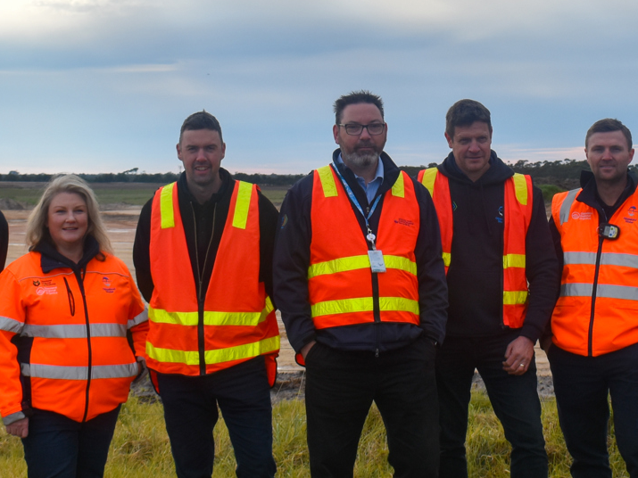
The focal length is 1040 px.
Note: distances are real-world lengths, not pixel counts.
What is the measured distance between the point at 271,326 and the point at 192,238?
56 centimetres

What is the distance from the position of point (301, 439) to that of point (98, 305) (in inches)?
132

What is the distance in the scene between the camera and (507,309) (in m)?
4.88

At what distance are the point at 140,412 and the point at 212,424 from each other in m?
4.63

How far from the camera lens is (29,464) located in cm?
473

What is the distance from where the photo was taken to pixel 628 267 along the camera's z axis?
4.79m

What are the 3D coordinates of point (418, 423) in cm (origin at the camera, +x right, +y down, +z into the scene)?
(45, 82, 468)

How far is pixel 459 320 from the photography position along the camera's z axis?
482 cm

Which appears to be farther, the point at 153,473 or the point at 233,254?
the point at 153,473

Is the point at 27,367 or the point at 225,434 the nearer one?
the point at 27,367

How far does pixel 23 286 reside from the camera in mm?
4586

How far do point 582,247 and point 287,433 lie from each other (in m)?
3.61

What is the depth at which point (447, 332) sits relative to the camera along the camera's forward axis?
16.0 ft

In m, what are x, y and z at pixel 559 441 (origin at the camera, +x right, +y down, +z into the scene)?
(1.63, 1.38, 7.00)

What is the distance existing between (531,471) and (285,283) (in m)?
1.52

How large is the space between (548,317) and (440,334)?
59cm

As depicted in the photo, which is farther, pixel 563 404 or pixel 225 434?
pixel 225 434

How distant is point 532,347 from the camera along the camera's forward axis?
4.88 m

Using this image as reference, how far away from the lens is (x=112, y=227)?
46.1 metres

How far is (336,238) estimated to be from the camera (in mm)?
4567

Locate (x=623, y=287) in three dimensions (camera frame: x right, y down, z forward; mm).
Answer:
(1431, 233, 4788)
